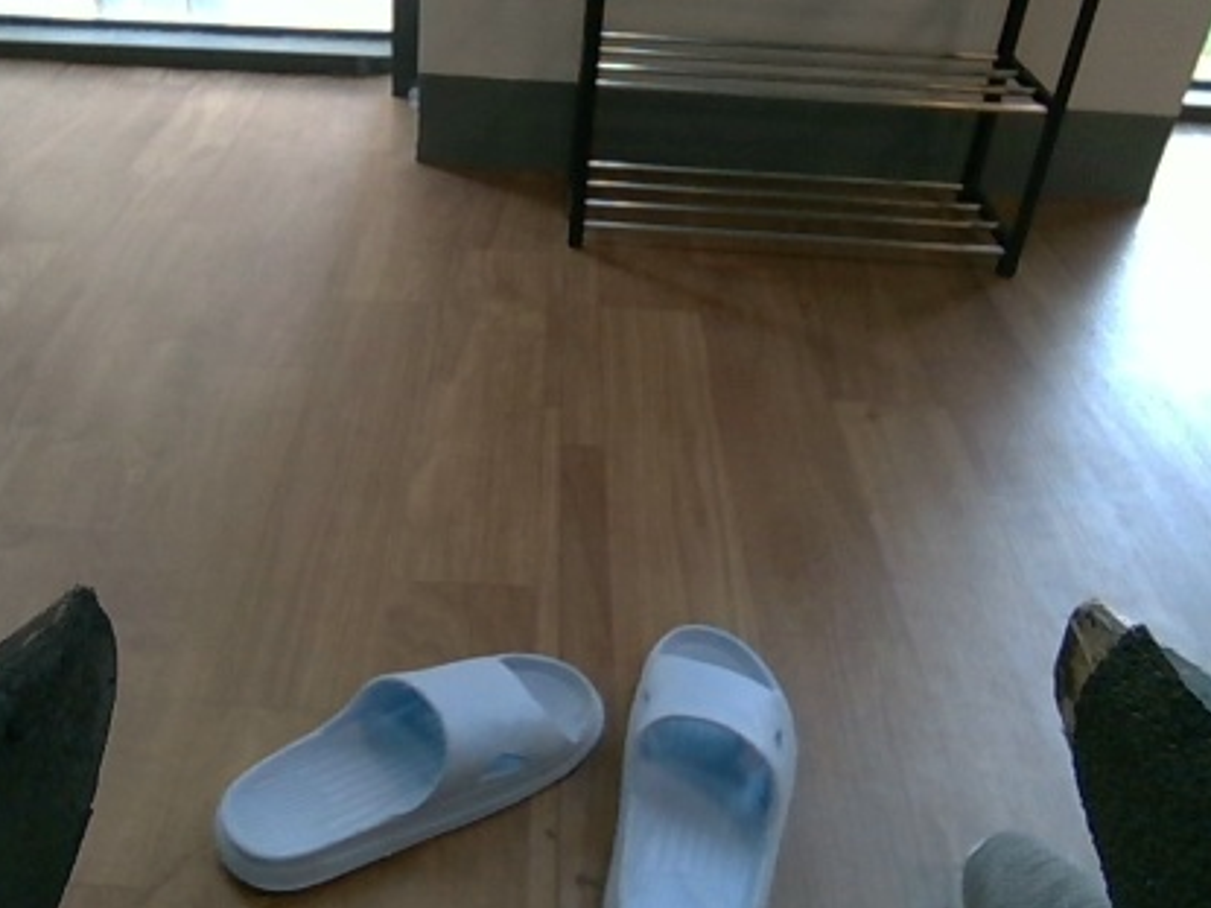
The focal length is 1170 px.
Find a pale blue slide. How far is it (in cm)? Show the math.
Pixel: (710, 766)
Endpoints: (623, 803), (782, 825)
Span in pixels = sqrt((782 - 623)^2 + (825 - 803)^2) = 161 px
Physical span ≈ 8.8 cm
Distance from the camera = focal length * physical span / span in pixels = 1170 * 8.8 / 161 = 64.0 cm
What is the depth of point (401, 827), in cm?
65.3
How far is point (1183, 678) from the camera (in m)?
0.09
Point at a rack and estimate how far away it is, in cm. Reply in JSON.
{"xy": [929, 211], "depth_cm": 140.4}
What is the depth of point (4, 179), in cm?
146.7
